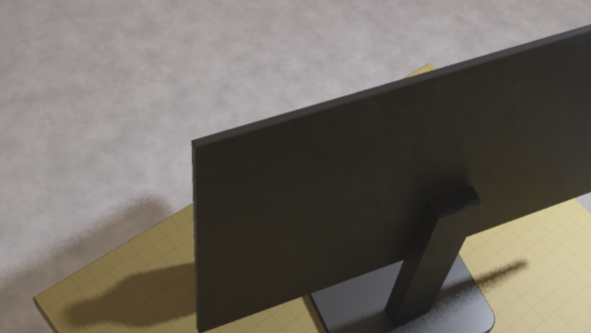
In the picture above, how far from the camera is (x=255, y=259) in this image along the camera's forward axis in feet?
2.840

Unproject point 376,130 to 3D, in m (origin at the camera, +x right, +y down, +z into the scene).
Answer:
(0.071, -0.031, 0.761)

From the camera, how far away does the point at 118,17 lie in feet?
7.907

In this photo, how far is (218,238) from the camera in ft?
2.616

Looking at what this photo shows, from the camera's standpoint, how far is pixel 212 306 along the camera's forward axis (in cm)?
91.1

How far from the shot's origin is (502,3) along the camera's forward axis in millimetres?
2573

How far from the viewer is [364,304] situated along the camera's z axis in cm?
114.0

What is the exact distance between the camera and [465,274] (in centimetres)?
117.8

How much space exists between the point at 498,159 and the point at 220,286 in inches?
12.55

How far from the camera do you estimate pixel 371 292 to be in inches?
45.32

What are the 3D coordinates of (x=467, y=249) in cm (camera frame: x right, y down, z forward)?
(24.1, 11.7, 121.3)

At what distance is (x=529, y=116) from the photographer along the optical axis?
863mm

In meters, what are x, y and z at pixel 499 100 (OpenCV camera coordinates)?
(0.190, -0.061, 0.810)
